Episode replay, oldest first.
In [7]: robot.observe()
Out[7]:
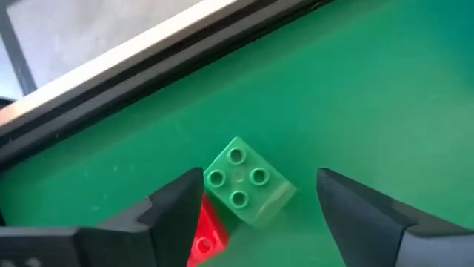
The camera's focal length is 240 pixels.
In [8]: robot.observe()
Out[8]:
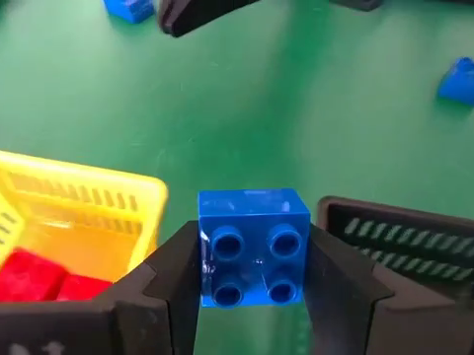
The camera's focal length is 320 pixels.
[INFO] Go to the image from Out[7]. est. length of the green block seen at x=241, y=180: 4.6 centimeters.
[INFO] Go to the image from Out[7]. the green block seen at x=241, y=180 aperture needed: 3.2 centimeters.
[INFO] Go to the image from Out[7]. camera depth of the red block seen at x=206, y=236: 13.0 centimeters.
